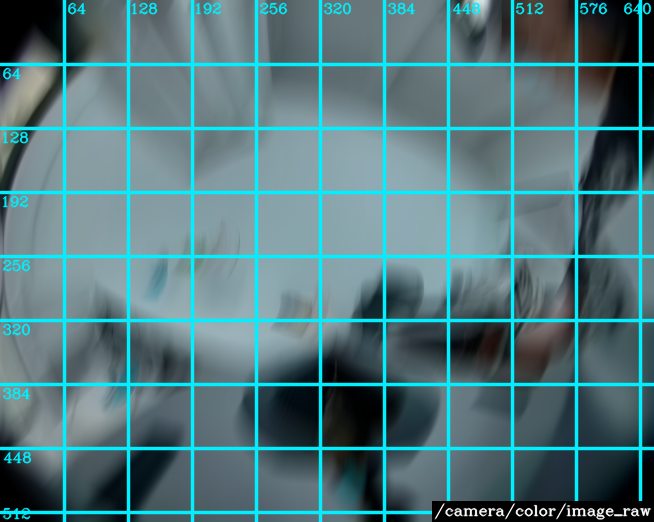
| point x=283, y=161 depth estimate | 1.05 m |
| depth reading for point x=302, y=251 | 1.07 m |
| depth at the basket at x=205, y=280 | 0.77 m |
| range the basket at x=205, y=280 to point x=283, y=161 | 0.94 m |
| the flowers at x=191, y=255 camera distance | 0.68 m |
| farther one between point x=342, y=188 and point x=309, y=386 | Point x=342, y=188 |
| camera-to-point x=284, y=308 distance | 0.97 m |
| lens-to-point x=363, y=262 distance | 1.14 m |
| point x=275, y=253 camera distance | 1.04 m |
